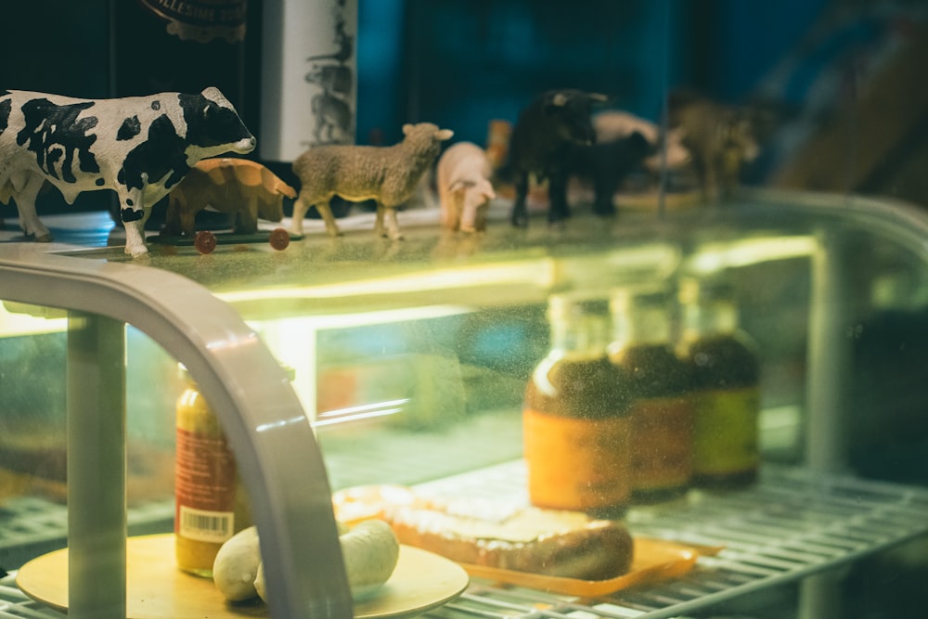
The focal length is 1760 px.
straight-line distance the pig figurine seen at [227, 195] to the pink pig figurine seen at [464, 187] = 7.6 in
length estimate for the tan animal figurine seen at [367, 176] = 3.9 in
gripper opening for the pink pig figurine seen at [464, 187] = 1.3 in
